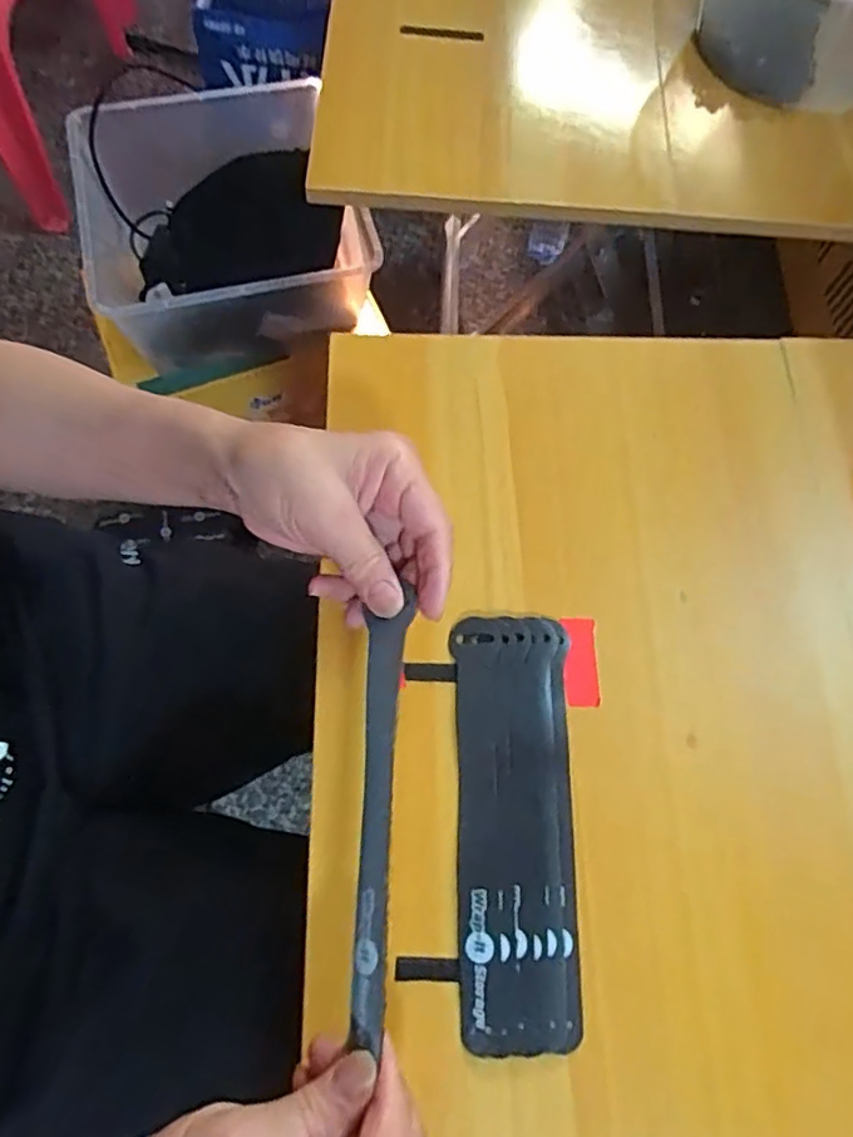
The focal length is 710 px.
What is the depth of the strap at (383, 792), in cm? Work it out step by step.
Endpoints: (405, 585), (370, 1054)
Real span ≈ 20.0 cm
Span in pixels = √((405 - 370)² + (1054 - 585)²) = 470 px
Distance from the camera = focal length · real span / span in pixels = 710 · 20.0 / 470 = 30.2 cm
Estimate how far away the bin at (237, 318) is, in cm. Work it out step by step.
Endpoints: (82, 279), (378, 234)
Real span ≈ 34.4 cm
Span in pixels = √((378 - 82)² + (279 - 234)²) = 299 px
Distance from the camera = focal length · real span / span in pixels = 710 · 34.4 / 299 = 81.7 cm
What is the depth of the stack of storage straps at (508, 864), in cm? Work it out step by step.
Endpoints: (505, 617), (522, 1056)
Real span ≈ 21.6 cm
Span in pixels = √((522 - 505)² + (1056 - 617)²) = 439 px
Distance from the camera = focal length · real span / span in pixels = 710 · 21.6 / 439 = 34.9 cm
